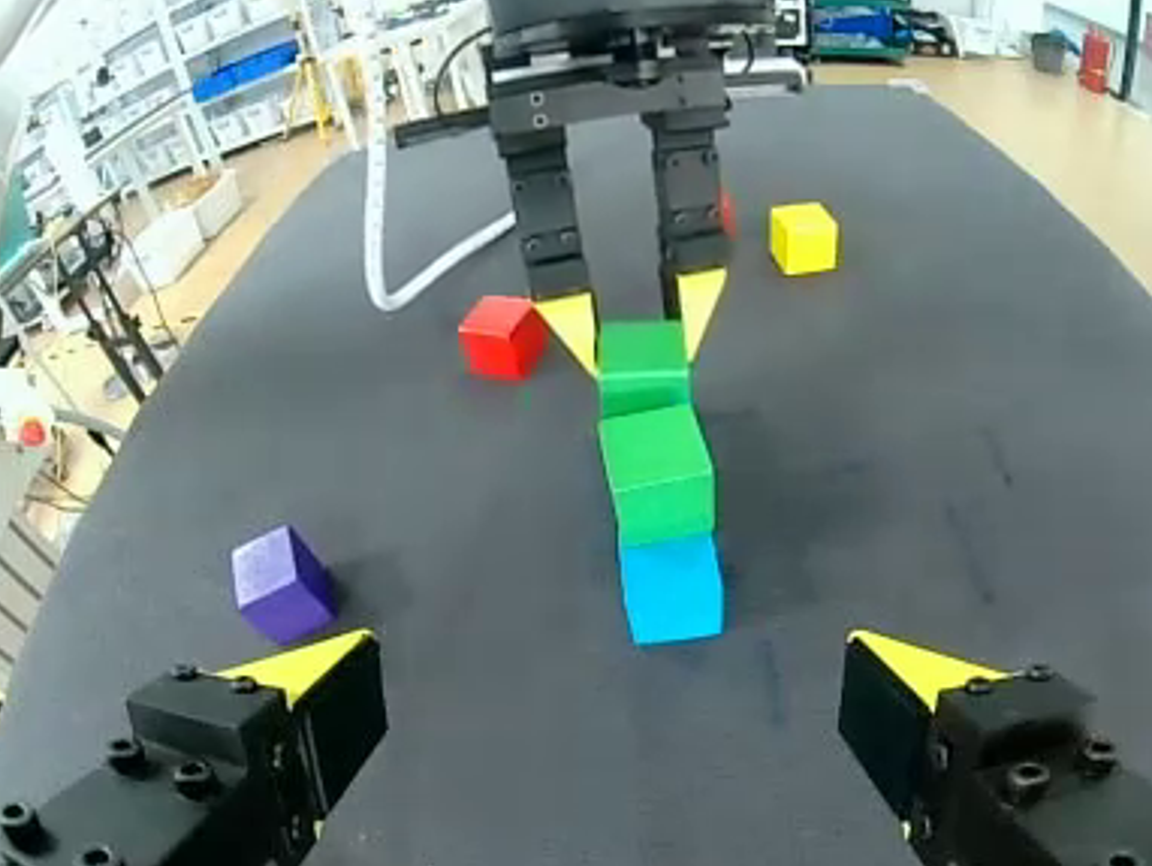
If a lamp at the camera lit two equally pale objects, which would get less light, the red cube near x=505, y=333 or the green cube near x=658, y=463? the red cube
Pick the item nearer the photo's right edge: the yellow cube near x=800, y=227 or the purple cube near x=284, y=589? the yellow cube
To narrow the gap between the green cube near x=658, y=463 and the purple cube near x=284, y=589 by nudging only the purple cube near x=284, y=589, which side of the purple cube near x=284, y=589 do you touch, right or left, in the camera's view? left
Moving straight at a fixed speed, which of the purple cube near x=284, y=589 or the yellow cube near x=800, y=227 would take the camera fewer seconds to touch? the purple cube
If the gripper always grabs whichever remaining object is closest to the camera, would it grab the yellow cube near x=800, y=227 later than the green cube near x=658, y=463? yes
Which side of the photo, bottom or top, should a crop start from so that the yellow cube near x=800, y=227 disappears before the green cube near x=658, y=463? top
